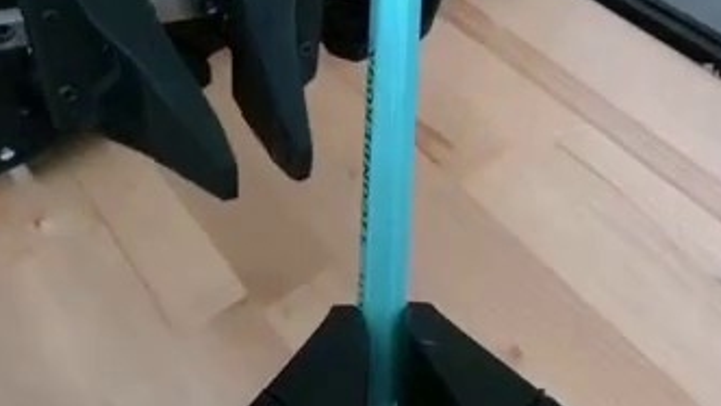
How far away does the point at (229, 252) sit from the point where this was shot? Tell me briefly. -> The camera is 42.0 cm from the point at (229, 252).
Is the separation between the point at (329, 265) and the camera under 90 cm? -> Yes
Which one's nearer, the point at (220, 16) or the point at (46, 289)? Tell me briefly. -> The nearer one is the point at (220, 16).
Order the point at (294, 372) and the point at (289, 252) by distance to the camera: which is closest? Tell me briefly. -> The closer one is the point at (294, 372).
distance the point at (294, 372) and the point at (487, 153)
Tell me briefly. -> Around 38.5 cm.
